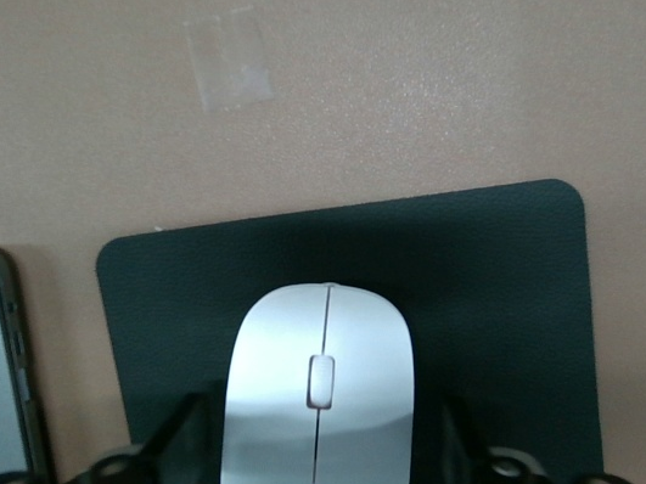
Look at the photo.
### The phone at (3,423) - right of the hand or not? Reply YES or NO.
NO

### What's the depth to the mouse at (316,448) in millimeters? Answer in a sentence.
The mouse at (316,448) sits about 139 millimeters away.

